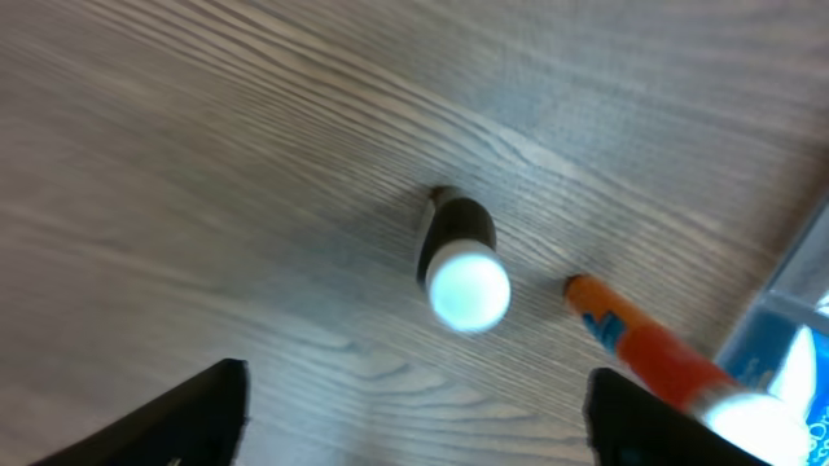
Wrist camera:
> Is the gap between the fingertips and the orange tube smaller than 0.23 meters?
Yes.
